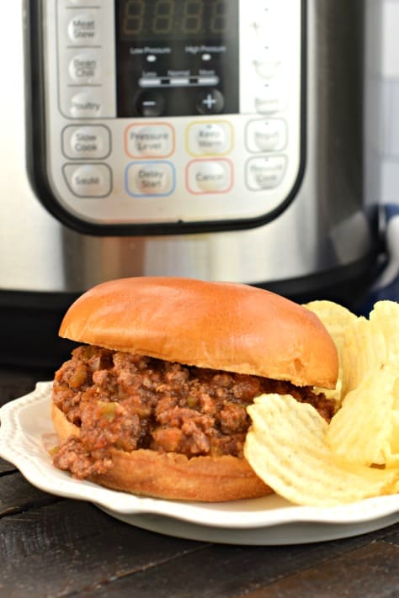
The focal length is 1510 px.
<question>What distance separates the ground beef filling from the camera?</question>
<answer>About 22.8 inches.</answer>
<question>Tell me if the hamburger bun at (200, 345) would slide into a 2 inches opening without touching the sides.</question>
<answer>No.</answer>
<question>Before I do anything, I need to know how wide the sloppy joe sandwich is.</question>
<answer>About 4.4 inches.</answer>
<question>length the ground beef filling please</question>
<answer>About 4.1 inches.</answer>
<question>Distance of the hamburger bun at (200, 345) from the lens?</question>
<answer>About 22.5 inches.</answer>
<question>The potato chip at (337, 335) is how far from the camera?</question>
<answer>About 25.5 inches.</answer>
